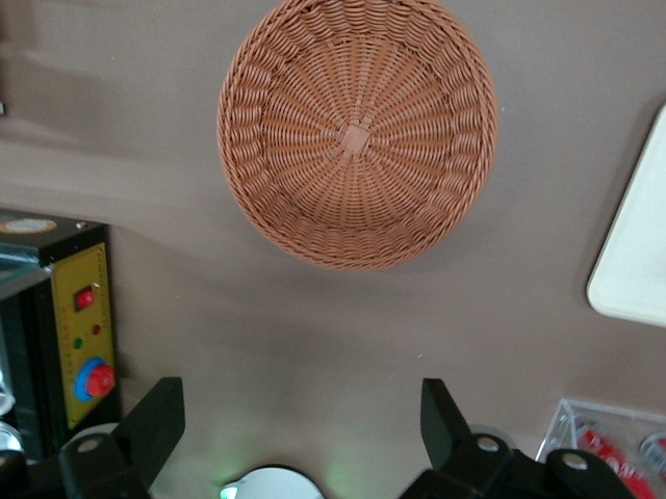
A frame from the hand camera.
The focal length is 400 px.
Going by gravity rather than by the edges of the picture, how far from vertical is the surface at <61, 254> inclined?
2 deg
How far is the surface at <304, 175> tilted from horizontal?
5 deg
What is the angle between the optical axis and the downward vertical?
19 deg
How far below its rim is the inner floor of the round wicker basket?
4.9 centimeters
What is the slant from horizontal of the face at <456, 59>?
51 deg
